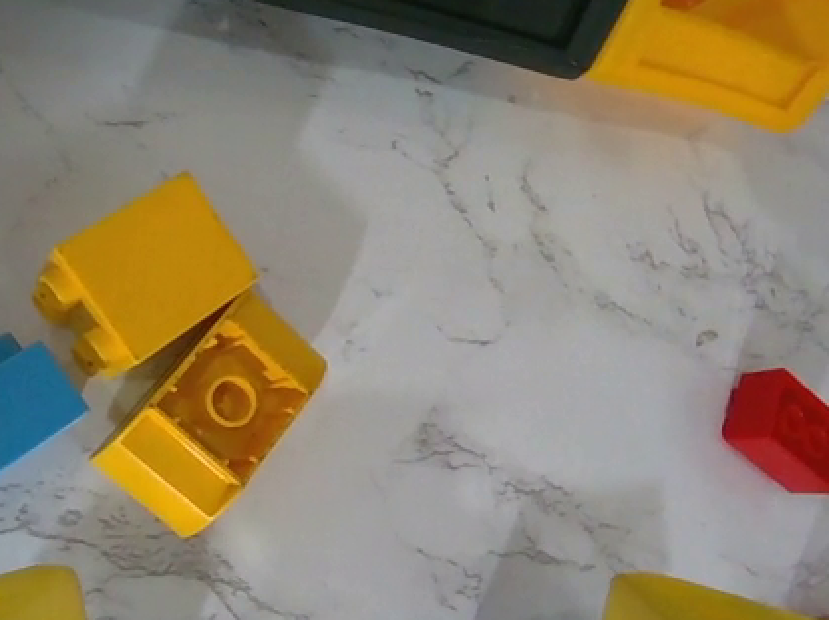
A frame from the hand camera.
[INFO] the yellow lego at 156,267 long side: 1.8 inches
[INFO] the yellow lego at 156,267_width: 1.2 inches
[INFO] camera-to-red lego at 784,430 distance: 11.8 inches
